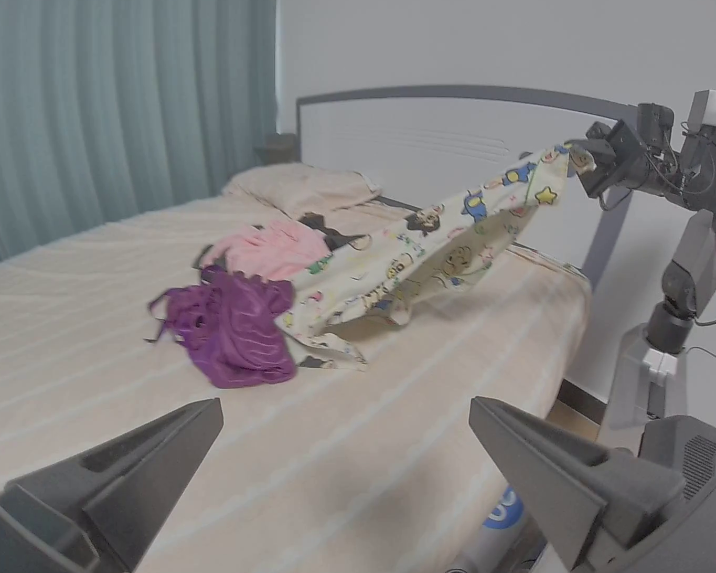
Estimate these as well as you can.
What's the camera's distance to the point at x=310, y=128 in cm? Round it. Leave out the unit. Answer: 124
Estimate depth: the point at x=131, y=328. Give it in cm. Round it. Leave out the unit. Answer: 42
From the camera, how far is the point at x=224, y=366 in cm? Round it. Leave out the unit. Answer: 35
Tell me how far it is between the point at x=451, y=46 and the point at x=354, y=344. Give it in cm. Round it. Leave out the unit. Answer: 91
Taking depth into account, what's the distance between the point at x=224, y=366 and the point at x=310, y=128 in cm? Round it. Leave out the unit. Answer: 129
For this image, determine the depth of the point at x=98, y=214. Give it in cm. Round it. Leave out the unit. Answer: 102
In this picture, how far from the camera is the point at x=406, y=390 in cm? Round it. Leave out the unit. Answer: 37
